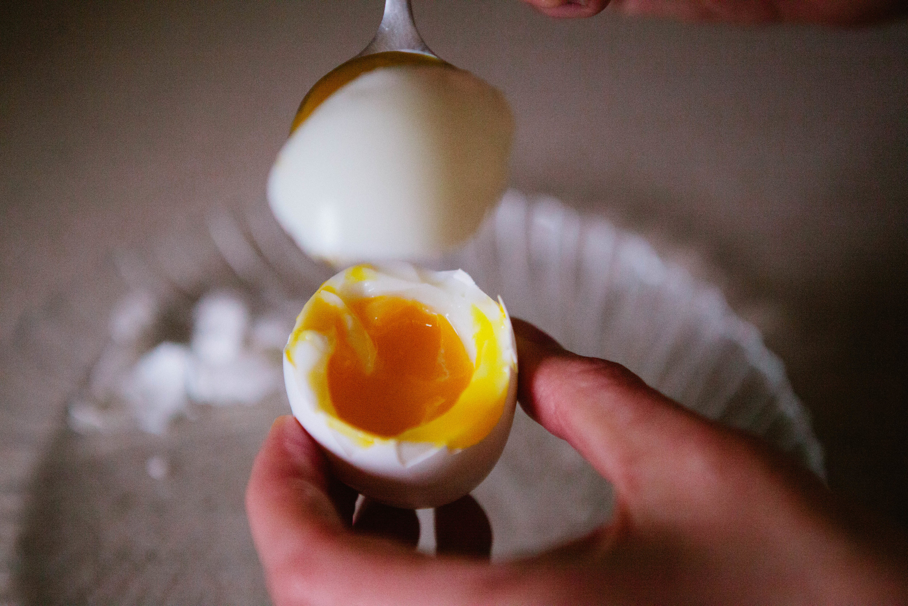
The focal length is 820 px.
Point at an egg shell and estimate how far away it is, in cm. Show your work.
Location: (394, 455)
Edges: (294, 415), (494, 464)
Size in the image = sqrt((494 - 294)^2 + (464 - 415)^2) = 206 px
True size ≈ 3.6 cm
Depth = focal length * true size / size in the image = 820 * 3.6 / 206 = 14.3 cm
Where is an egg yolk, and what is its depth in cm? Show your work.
Location: (398, 365)
Edges: (327, 376), (467, 356)
Size in the image = sqrt((467 - 327)^2 + (376 - 356)^2) = 141 px
True size ≈ 2.7 cm
Depth = focal length * true size / size in the image = 820 * 2.7 / 141 = 15.7 cm
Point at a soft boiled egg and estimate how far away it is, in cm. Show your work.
Location: (393, 164)
Edges: (275, 216), (509, 109)
Size in the image = sqrt((509 - 275)^2 + (216 - 109)^2) = 257 px
True size ≈ 4.4 cm
Depth = focal length * true size / size in the image = 820 * 4.4 / 257 = 14.0 cm
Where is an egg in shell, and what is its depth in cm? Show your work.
Location: (405, 381)
Edges: (347, 270), (461, 495)
Size in the image = sqrt((461 - 347)^2 + (495 - 270)^2) = 252 px
True size ≈ 4.6 cm
Depth = focal length * true size / size in the image = 820 * 4.6 / 252 = 15.0 cm
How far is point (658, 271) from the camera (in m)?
0.210
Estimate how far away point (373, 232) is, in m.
0.138
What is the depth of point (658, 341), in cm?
20.5
